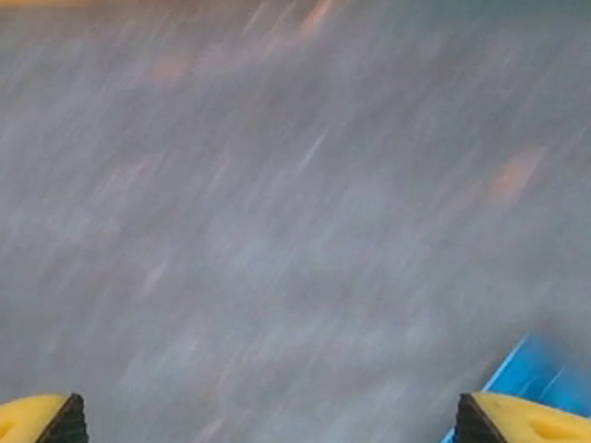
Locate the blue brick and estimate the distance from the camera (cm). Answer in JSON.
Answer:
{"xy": [539, 376], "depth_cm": 26.4}

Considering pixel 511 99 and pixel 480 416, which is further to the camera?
pixel 511 99

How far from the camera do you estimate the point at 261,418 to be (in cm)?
29.0

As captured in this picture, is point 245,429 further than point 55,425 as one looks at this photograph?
Yes

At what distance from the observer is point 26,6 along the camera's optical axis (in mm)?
370

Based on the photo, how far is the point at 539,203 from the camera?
27.6 centimetres

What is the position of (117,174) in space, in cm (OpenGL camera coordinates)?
(-8.4, 2.3, -33.2)

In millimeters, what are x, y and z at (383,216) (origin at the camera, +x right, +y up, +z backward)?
(36, 3, -292)

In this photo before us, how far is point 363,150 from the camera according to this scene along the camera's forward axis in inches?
11.80

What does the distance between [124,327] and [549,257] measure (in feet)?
0.584

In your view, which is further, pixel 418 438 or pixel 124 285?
pixel 124 285

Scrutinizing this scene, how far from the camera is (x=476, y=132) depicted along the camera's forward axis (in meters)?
0.288

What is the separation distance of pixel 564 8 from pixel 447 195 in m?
0.091

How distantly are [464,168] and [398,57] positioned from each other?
5.7cm

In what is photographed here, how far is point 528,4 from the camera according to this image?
292mm

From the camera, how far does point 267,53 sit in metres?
0.322

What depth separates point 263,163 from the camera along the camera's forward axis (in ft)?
1.022

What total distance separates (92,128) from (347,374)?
0.168 m
